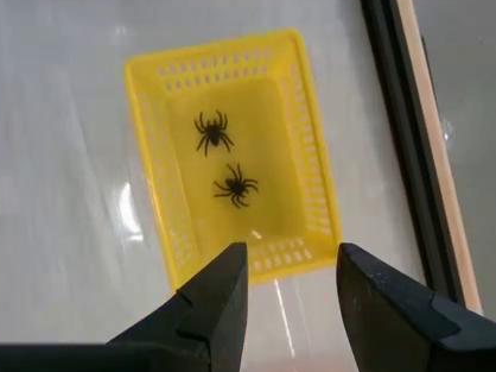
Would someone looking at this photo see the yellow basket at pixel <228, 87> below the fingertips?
No
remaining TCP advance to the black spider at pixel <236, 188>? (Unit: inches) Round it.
7 inches
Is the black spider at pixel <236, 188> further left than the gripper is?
Yes
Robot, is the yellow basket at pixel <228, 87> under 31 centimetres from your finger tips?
Yes
